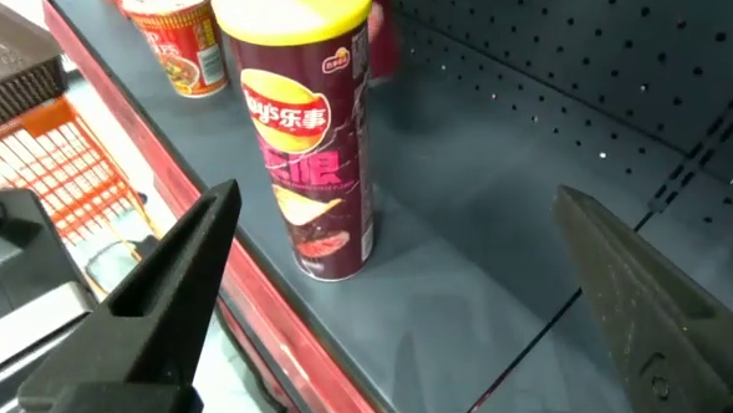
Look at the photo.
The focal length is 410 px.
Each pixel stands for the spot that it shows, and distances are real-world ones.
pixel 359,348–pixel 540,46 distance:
308 mm.
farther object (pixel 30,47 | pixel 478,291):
Pixel 30,47.
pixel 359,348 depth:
287 mm.
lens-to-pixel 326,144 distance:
212 mm.
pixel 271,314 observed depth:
325 mm.
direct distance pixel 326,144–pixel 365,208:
72 mm.
